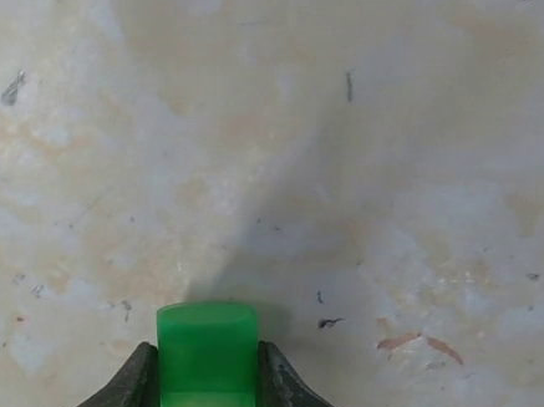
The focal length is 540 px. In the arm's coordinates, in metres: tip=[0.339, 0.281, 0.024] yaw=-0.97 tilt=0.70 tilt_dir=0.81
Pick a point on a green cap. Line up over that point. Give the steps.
Green cap: pixel (206, 330)
Going straight down, the gripper lands at: (212, 353)
Offset right in the picture ≈ 0.001 m
Offset up in the picture ≈ 0.010 m
Picture right, in the arm's axes = (cos(yaw), sin(yaw)) = (cos(-0.97), sin(-0.97)) = (0.565, -0.825)
Picture up, in the arm's axes = (-sin(yaw), cos(yaw)) = (0.825, 0.565)
Move = offset right × picture right + offset up × picture up = 0.001 × (0.565, -0.825) + 0.010 × (0.825, 0.565) = (0.009, 0.005) m
Goal = tip + move = (0.339, 0.281) + (0.009, 0.005) = (0.348, 0.286) m
Distance to move = √(0.009² + 0.005²) = 0.010 m
Lined up before the move (within 0.02 m)? 0.010 < 0.02, so yes
